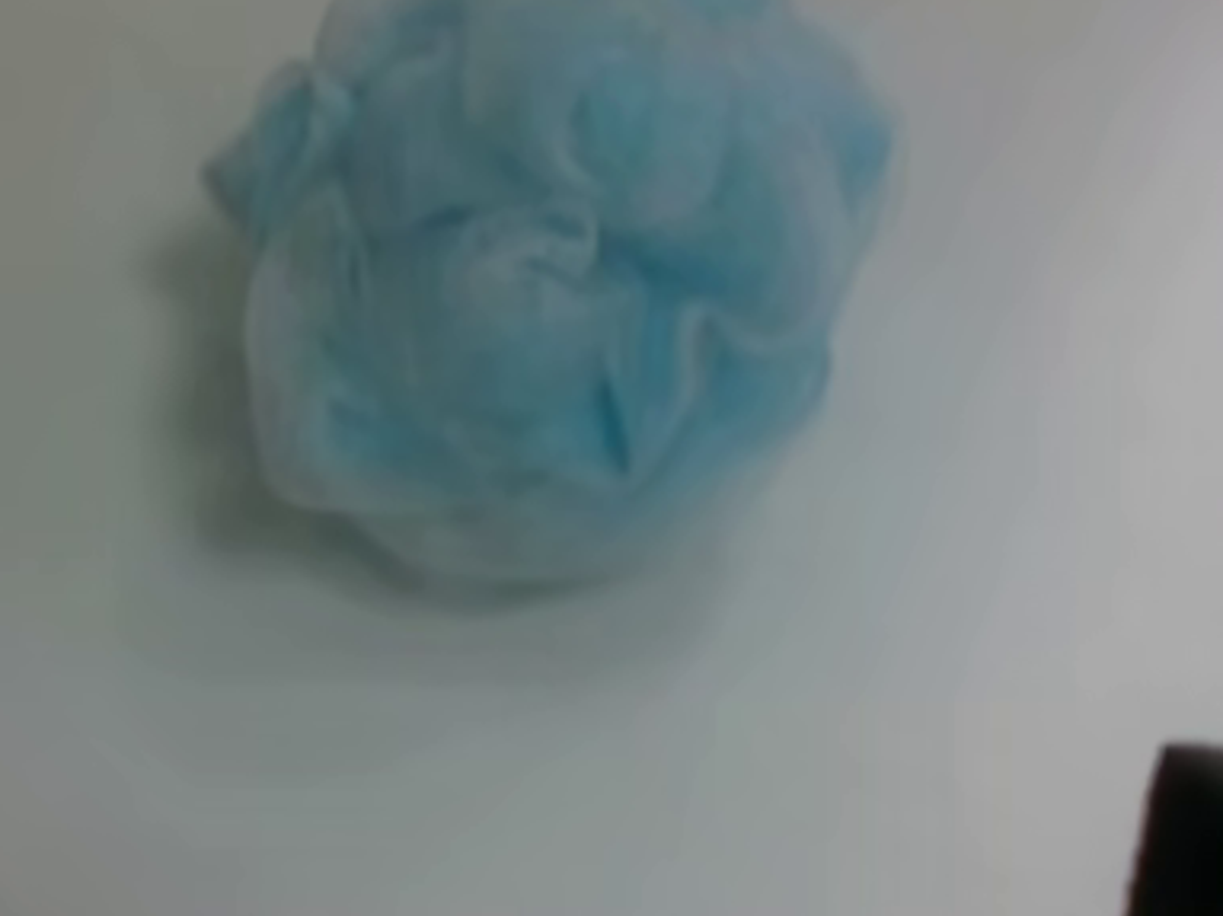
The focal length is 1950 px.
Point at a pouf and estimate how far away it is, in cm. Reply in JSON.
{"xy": [560, 240], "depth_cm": 33.0}
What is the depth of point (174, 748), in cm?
39.4
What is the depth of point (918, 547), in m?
0.407
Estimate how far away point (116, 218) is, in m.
0.469
